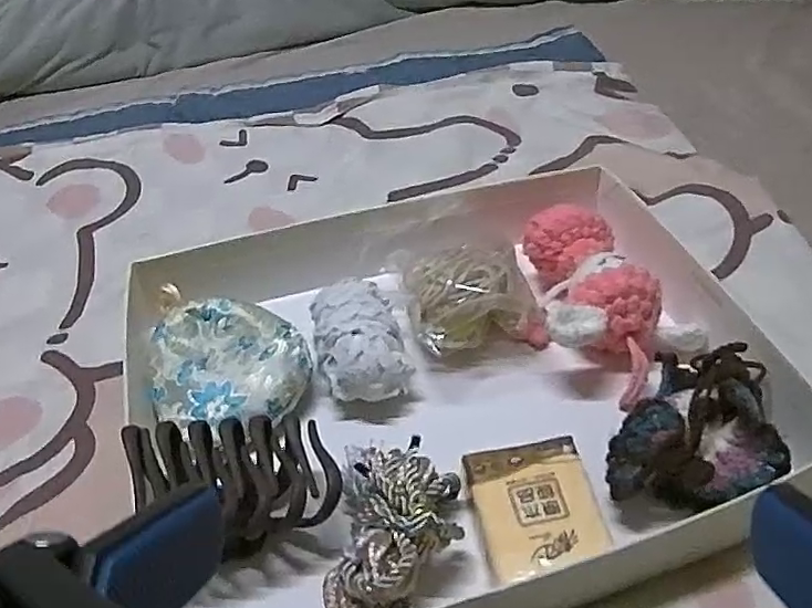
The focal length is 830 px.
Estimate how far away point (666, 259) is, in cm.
50.0
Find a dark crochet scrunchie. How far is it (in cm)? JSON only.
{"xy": [698, 440], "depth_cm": 36.6}
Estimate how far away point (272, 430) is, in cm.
37.8
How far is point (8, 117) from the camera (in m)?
0.73
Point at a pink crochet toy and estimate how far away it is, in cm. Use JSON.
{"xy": [593, 285], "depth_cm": 44.9}
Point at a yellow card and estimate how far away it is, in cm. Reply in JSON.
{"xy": [549, 506], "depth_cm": 35.9}
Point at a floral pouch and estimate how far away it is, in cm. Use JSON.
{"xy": [228, 368], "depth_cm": 42.3}
